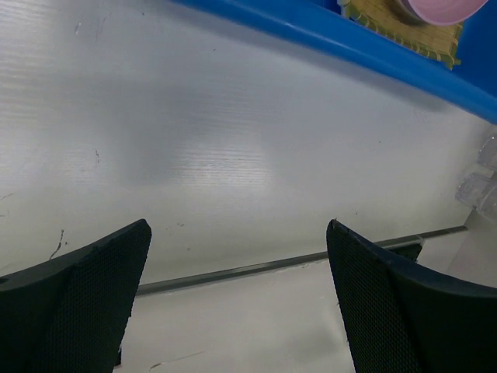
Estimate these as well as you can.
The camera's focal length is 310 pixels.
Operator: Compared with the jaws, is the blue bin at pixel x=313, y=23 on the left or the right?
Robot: Right, no doubt.
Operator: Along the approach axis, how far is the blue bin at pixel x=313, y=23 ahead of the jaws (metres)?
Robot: Around 0.080 metres forward.
